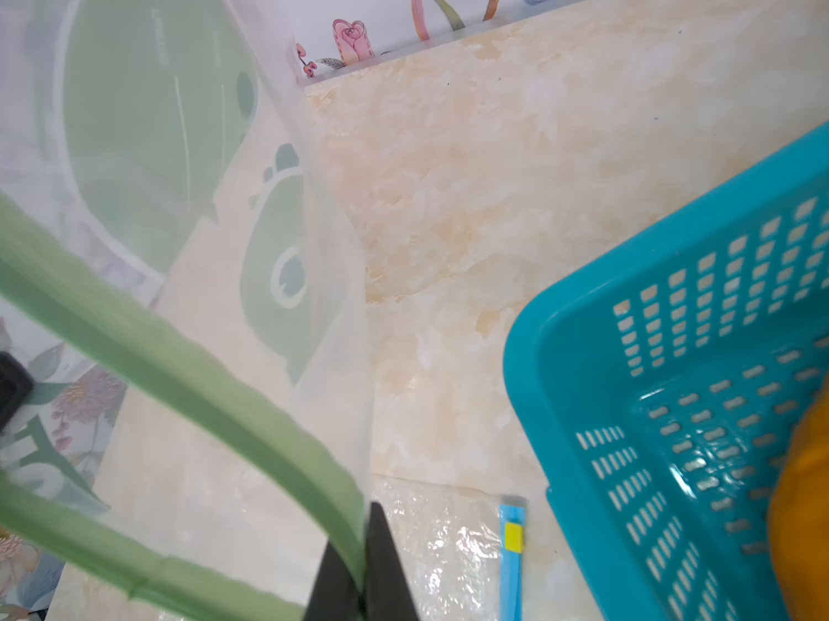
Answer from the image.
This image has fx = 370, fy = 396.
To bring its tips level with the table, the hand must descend seven inches.
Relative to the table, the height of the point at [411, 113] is zero inches.
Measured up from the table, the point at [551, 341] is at four inches.
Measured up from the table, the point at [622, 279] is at four inches.
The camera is ten inches above the table.
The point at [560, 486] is four inches above the table.
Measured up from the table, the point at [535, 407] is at four inches.
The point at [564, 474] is four inches above the table.
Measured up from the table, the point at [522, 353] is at four inches.
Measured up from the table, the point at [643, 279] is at four inches.
